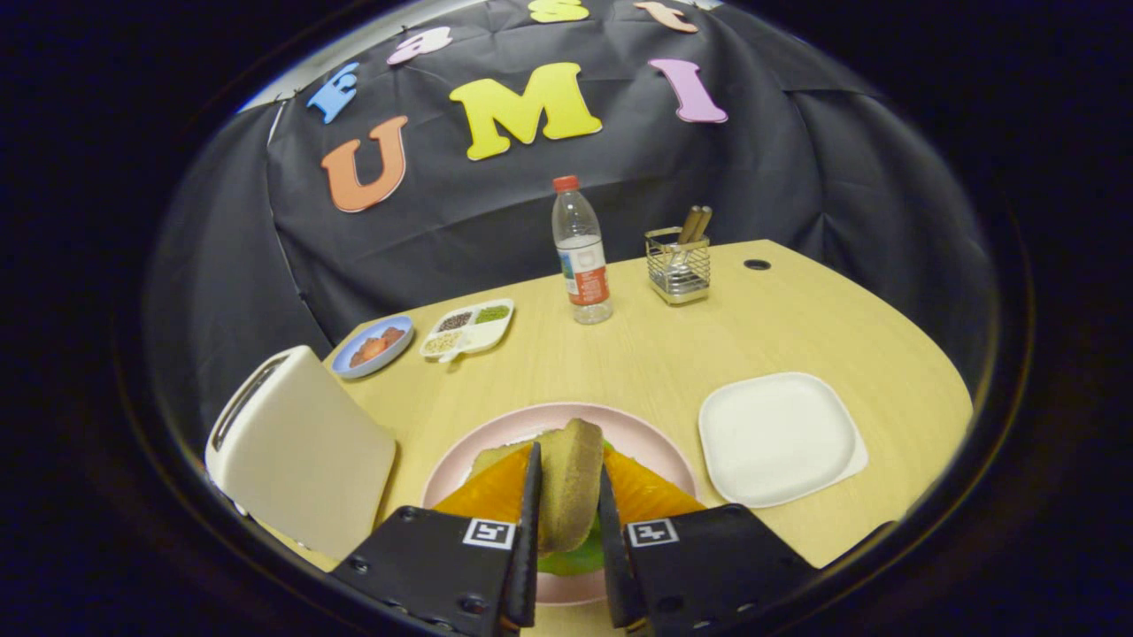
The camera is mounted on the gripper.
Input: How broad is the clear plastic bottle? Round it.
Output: ~0.06 m
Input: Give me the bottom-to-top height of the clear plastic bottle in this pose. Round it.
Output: ~0.22 m
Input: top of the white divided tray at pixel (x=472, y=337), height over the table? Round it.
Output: ~0.02 m
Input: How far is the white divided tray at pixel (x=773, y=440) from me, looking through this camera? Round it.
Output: ~0.17 m
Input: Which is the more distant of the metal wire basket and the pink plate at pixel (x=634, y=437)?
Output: the metal wire basket
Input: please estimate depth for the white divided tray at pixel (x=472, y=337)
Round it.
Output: ~0.43 m
